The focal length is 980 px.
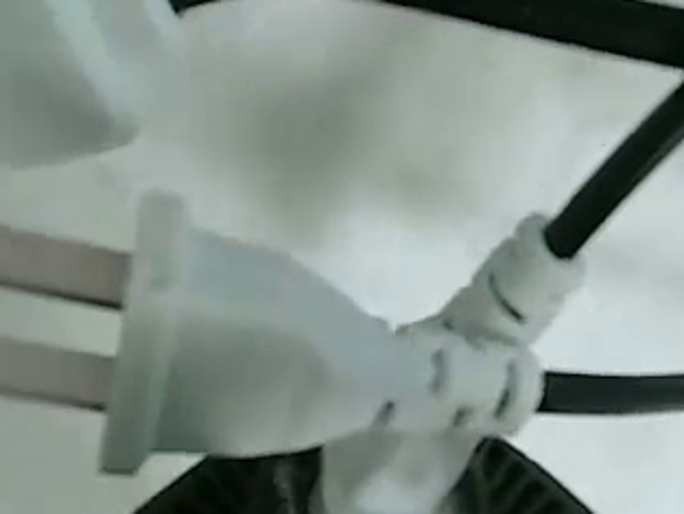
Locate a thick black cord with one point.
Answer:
(571, 16)

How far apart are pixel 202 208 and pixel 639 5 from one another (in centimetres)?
7.0

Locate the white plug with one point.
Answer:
[254,355]

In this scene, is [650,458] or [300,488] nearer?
[300,488]

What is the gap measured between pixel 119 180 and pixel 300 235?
0.026 metres

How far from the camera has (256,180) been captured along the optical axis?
0.135 meters

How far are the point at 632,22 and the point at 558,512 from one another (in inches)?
2.07

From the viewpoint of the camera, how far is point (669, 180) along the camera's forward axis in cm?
12.3

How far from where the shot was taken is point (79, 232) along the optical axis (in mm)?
147

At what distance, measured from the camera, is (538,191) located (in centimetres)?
12.8

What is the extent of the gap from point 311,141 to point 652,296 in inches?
2.02

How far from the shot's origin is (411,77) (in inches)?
4.80

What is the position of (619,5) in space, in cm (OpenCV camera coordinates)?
(2.6, -2.3, 9.1)

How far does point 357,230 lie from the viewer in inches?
5.40

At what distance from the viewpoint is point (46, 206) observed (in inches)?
5.71

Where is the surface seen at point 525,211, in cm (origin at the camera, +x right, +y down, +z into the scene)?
(2.4, -0.6, 13.0)

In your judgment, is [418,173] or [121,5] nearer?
[121,5]

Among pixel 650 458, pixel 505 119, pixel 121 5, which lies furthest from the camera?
pixel 650 458

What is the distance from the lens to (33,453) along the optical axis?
0.180m
